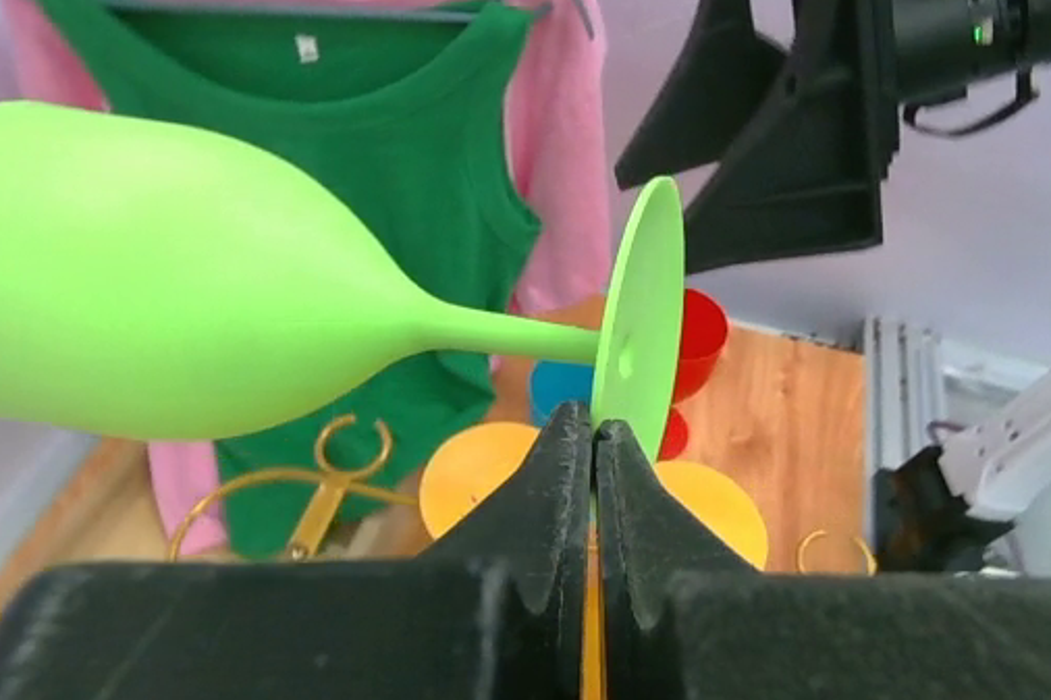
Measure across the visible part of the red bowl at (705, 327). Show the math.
Physical size: about 8.3 cm
Edges: (697, 392), (708, 297)
Size in pixels = sqrt((708 - 697)^2 + (392 - 297)^2) = 96 px
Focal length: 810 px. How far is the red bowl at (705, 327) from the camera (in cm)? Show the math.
Distance from the camera = focal length * physical size / size in pixels = 810 * 8.3 / 96 = 70.0 cm
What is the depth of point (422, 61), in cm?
54.7
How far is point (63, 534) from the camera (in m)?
0.635
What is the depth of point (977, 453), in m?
0.609
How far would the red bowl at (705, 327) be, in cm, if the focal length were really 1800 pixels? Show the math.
Distance from the camera = focal length * physical size / size in pixels = 1800 * 8.3 / 96 = 155.6 cm
